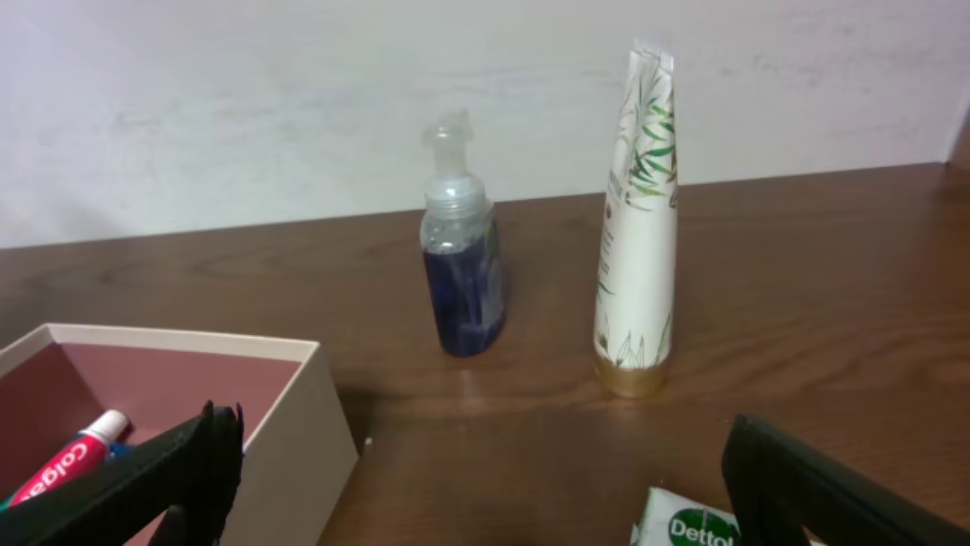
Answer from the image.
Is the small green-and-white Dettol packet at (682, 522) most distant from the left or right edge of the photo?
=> left
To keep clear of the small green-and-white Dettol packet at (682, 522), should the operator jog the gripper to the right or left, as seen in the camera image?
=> left
